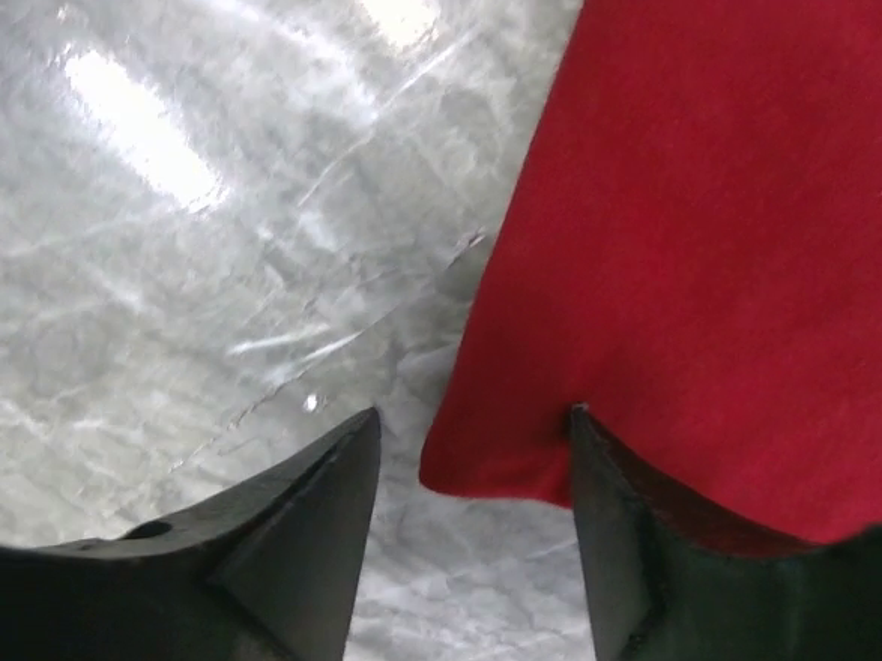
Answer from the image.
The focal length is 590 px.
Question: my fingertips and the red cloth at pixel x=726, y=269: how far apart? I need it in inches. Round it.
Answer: The gap is 3 in.

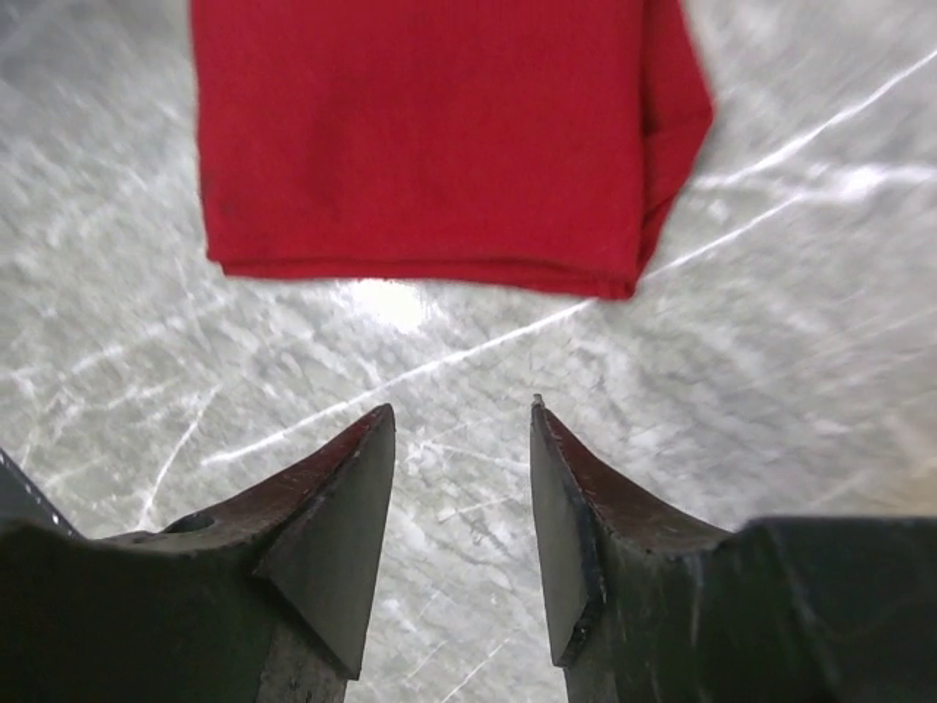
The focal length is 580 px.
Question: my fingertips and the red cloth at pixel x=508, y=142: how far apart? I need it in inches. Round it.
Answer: The gap is 5 in.

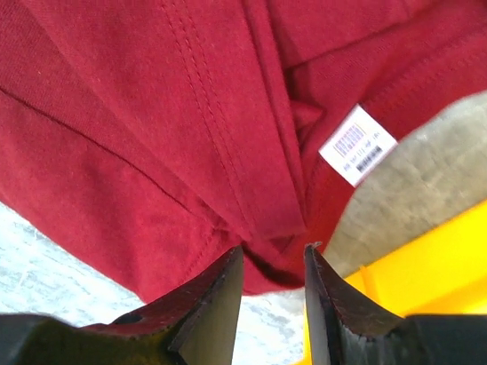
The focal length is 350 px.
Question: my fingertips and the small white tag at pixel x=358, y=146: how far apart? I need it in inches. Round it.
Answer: The gap is 2 in.

